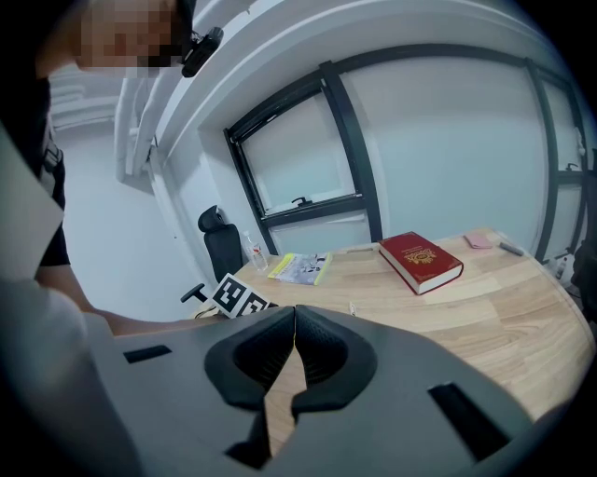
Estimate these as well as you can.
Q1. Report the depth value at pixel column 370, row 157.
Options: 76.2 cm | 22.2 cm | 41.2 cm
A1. 76.2 cm

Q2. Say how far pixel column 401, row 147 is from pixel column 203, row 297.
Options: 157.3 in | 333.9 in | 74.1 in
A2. 74.1 in

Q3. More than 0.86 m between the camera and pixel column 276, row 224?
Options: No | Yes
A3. Yes

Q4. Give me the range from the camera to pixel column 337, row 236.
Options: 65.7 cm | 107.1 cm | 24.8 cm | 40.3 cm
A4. 107.1 cm

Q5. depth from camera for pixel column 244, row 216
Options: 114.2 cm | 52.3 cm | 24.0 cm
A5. 114.2 cm

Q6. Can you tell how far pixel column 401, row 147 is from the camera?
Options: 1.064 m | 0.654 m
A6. 0.654 m

